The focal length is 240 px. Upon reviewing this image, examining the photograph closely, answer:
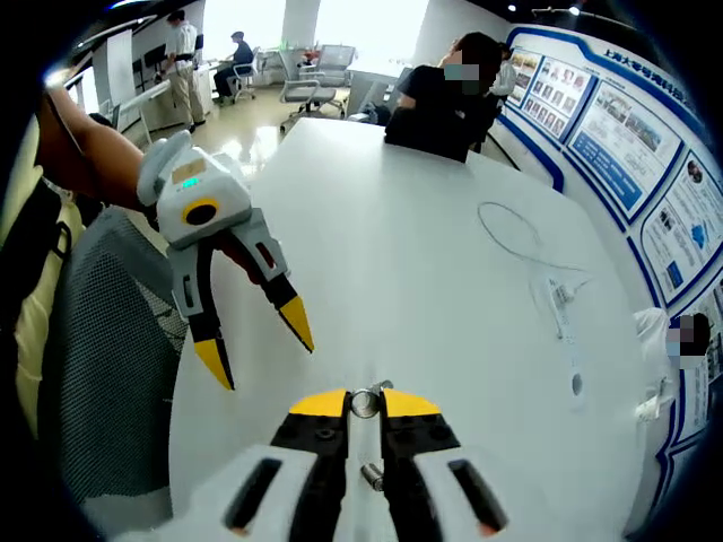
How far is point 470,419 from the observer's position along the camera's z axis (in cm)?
22.4

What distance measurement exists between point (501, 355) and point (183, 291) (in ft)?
1.203

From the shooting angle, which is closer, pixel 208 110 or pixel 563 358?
pixel 563 358

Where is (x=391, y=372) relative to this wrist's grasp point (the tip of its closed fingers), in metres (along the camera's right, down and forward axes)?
(0.024, 0.040, 0.119)

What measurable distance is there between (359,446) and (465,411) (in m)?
0.128

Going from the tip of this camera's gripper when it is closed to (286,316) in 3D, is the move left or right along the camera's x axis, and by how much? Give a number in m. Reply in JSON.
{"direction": "left", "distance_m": 0.068}

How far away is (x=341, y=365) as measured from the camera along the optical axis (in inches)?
9.46

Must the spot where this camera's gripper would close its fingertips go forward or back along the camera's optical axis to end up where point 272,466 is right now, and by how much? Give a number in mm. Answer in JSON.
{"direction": "back", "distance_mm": 79}

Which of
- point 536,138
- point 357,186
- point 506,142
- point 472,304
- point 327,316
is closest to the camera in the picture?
point 327,316

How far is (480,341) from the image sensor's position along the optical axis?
28.2 cm

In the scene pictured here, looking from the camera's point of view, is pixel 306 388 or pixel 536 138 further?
pixel 536 138

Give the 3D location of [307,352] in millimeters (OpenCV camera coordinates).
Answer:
(-62, 79, 240)

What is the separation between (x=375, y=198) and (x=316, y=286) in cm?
19.9

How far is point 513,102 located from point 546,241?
3.596 meters

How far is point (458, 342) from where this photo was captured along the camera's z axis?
27.6 centimetres

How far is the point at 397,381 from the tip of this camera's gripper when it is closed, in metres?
0.127

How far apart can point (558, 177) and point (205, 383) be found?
2.996 metres

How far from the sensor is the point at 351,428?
0.673 feet

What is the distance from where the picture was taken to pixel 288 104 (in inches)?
96.40

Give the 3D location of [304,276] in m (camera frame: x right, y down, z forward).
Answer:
(-0.076, -0.003, 0.289)

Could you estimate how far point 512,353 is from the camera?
27.9 cm

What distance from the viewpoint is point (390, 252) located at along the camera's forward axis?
334 mm

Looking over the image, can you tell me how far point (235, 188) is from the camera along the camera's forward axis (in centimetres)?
13.5

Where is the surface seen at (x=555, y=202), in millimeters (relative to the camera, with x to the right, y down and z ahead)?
(658, -265, 602)

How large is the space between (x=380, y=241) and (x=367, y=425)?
0.243 metres

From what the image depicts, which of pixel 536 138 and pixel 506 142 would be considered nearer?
pixel 536 138

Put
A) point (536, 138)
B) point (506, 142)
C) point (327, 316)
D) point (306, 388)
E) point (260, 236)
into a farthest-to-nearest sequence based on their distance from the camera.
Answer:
point (506, 142)
point (536, 138)
point (327, 316)
point (306, 388)
point (260, 236)
